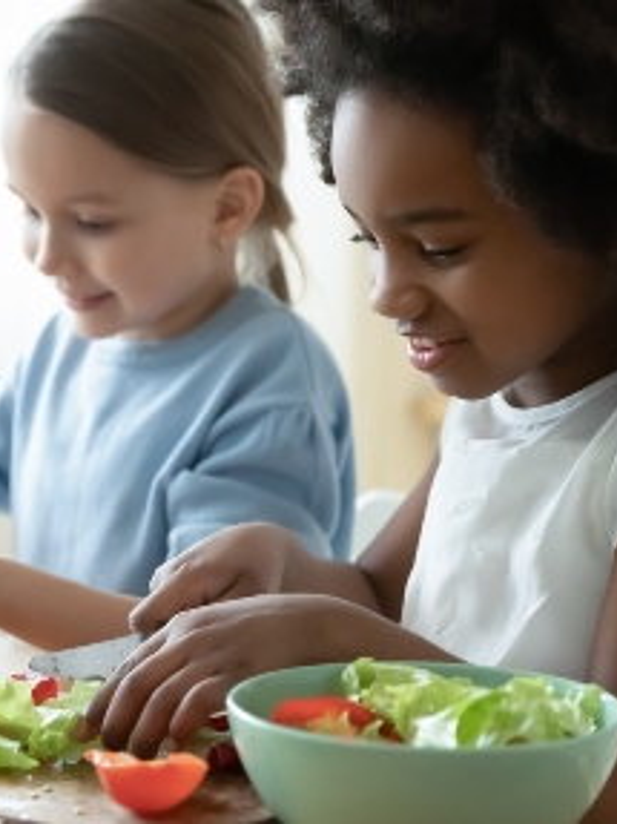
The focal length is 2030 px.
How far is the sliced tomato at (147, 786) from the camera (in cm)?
90.1
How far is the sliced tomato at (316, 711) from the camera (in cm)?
86.8
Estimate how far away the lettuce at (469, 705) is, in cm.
84.8
